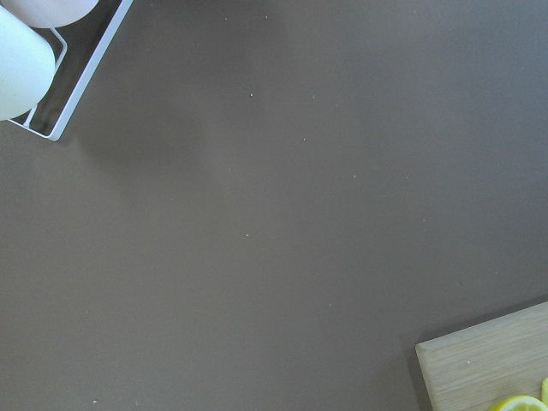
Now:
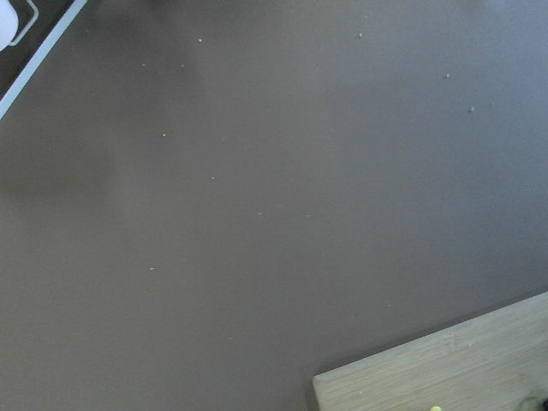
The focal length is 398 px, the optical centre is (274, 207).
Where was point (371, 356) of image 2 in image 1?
[477, 325]
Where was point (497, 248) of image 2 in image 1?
out of view
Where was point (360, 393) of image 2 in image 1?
[468, 362]
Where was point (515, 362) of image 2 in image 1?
out of view
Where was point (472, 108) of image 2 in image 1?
out of view
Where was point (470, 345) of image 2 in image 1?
out of view
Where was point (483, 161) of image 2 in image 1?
out of view
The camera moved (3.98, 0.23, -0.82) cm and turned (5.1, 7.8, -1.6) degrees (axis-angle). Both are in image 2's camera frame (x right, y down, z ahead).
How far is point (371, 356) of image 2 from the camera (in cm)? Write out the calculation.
In image 1: (477, 325)
Lens distortion: small
Without the rotation = (477, 325) rotated by (-5.1, -7.8, 1.6) degrees = (414, 361)
Shift in x = 414 − 371 = 43 px
Pixels from centre = 414 − 274 = 140 px
Depth = (focal length × move right − pixels from centre × move ahead) / shift = (398 × 3.98 − 140 × (-0.82)) / 43 = (1584.04 − (-114.8)) / 43 = 1698.84 / 43 = 39.5 cm
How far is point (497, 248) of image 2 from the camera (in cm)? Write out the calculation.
In image 1: out of view, so can't triangulate
Depth by eye ≈ 42.8 cm
